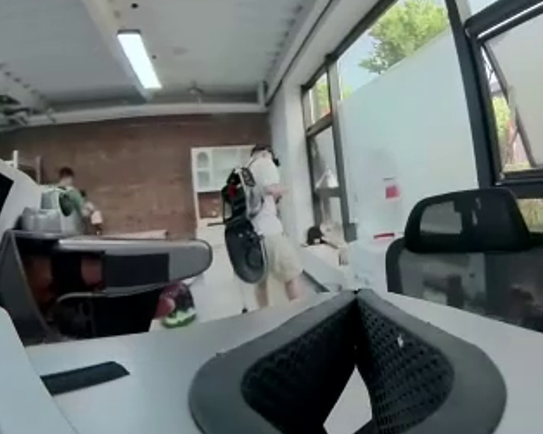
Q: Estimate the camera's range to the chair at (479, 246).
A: Roughly 21.0 inches.
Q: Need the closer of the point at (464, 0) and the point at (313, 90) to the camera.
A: The nearer one is the point at (464, 0).
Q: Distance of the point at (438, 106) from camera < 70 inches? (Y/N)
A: Y
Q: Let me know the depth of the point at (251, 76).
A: I'd estimate 141.2 inches.
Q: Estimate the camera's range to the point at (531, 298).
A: The camera is 16.3 inches from the point at (531, 298).
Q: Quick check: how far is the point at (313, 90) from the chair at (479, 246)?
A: Approximately 123.4 inches.
